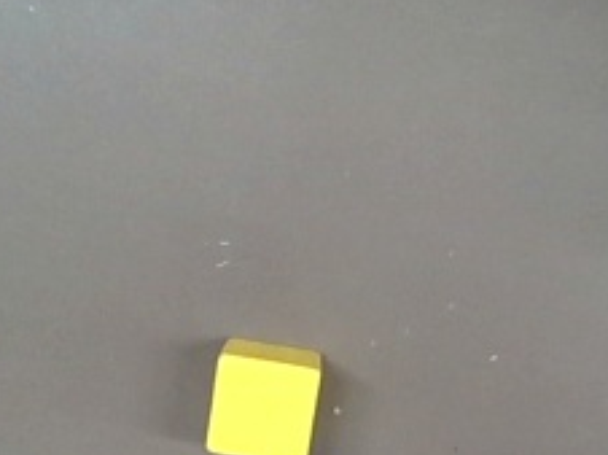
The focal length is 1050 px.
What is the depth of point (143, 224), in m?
0.535
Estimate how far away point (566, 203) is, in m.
0.524
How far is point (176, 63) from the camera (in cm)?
51.9
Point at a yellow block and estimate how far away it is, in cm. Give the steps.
Position in the image: (264, 380)
Endpoints: (214, 394), (315, 410)
Size in pixels = sqrt((315 - 214)^2 + (410 - 394)^2) = 102 px
True size: about 4.9 cm
Depth = focal length * true size / size in pixels = 1050 * 4.9 / 102 = 50.4 cm
